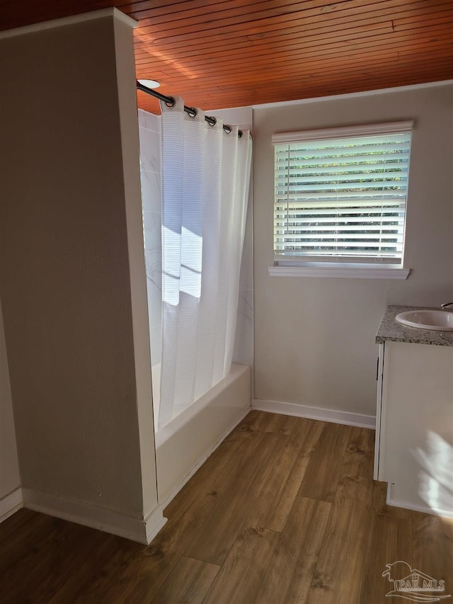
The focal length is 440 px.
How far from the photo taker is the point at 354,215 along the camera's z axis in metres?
2.79

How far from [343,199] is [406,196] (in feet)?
1.23

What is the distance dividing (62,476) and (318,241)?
6.74ft

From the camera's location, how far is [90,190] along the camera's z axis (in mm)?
1725

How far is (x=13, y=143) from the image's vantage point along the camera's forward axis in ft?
5.92

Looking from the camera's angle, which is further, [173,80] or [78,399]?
[173,80]

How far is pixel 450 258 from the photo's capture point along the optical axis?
261cm

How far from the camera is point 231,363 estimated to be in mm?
3143

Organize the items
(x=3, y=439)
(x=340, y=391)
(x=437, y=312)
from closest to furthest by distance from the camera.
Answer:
(x=3, y=439) < (x=437, y=312) < (x=340, y=391)

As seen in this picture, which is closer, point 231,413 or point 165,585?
point 165,585

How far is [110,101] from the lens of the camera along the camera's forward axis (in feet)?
5.34

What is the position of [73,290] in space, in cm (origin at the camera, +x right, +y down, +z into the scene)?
(-65, -5, 185)

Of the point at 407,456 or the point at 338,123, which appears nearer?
the point at 407,456

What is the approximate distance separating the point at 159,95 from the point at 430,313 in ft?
6.19

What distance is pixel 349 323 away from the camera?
2.92m

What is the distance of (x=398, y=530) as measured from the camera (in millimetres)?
1988

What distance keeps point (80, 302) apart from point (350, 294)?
1.77 m

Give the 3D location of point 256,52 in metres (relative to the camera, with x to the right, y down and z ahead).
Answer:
(0.14, -1.13, 1.97)

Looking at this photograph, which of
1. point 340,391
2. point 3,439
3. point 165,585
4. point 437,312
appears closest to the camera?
point 165,585

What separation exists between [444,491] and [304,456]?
79 cm

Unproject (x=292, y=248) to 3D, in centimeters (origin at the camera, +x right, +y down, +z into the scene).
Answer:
(46, -37, 301)

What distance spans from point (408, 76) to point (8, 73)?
6.50 feet

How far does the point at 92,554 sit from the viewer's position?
6.08 ft
